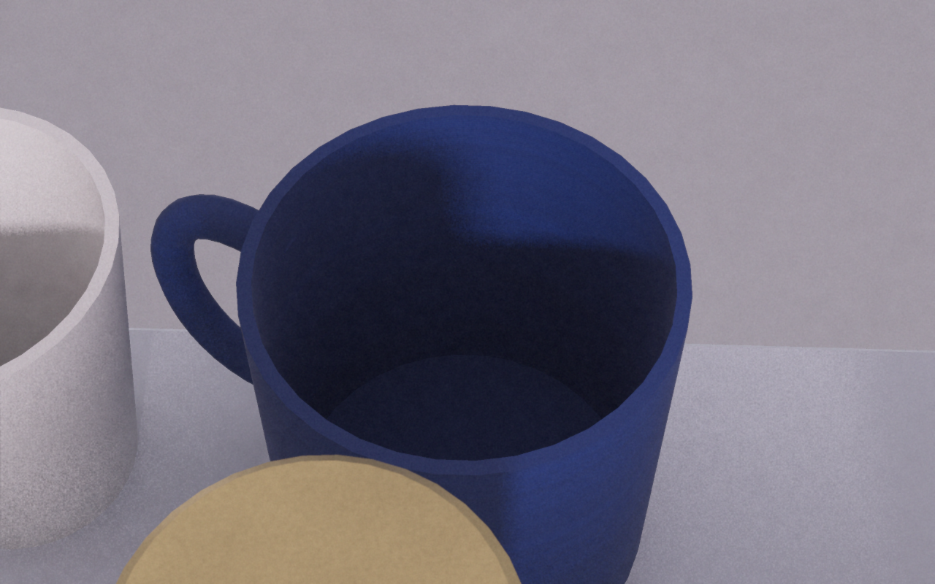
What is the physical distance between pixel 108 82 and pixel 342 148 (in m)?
1.134

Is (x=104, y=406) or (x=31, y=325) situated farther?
(x=31, y=325)

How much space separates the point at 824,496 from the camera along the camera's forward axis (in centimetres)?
37.3

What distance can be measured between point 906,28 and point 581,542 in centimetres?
123.7

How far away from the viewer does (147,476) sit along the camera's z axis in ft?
1.233

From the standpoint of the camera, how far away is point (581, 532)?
300 mm

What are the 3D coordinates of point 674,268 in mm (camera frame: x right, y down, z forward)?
(41, -5, 294)

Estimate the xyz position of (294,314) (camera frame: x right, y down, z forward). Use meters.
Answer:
(-0.039, 0.005, 0.333)

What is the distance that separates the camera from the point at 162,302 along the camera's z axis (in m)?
1.242

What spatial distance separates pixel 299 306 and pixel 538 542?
81 mm

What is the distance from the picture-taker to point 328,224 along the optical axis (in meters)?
0.326

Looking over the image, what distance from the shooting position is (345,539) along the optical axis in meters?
0.202

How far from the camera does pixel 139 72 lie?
54.94 inches

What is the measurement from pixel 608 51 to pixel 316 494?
4.083ft

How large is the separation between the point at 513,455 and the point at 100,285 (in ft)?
0.399

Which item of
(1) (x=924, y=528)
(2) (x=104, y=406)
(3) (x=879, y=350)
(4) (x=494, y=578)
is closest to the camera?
(4) (x=494, y=578)

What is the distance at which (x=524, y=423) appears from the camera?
38.1 centimetres

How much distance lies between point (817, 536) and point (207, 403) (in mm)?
161

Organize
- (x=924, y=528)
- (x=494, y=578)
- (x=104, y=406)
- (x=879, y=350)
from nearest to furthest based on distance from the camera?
(x=494, y=578), (x=104, y=406), (x=924, y=528), (x=879, y=350)

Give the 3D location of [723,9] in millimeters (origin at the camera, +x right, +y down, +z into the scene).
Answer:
(252, -277, 1447)

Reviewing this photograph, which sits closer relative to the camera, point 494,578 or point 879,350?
point 494,578

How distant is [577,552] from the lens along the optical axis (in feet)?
1.008
